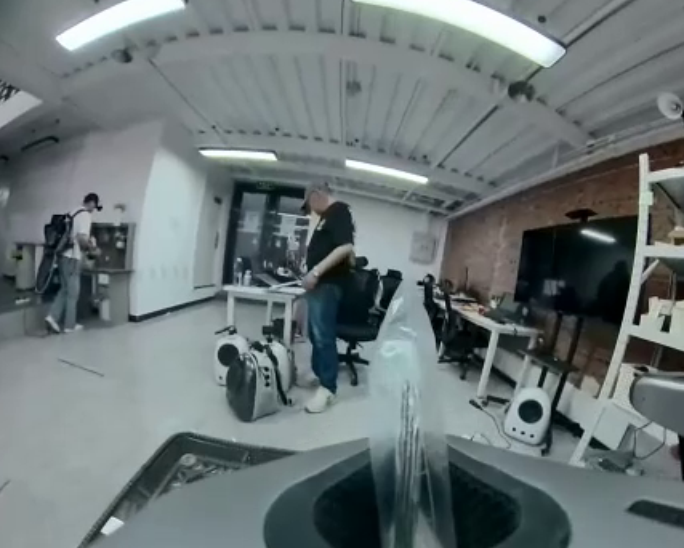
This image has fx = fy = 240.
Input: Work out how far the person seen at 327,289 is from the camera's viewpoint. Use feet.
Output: Roughly 5.4 feet
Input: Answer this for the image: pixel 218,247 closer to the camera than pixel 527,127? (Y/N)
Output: N
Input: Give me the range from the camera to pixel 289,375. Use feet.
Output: Roughly 5.8 feet
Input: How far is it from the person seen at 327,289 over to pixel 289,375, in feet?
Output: Roughly 2.4 feet
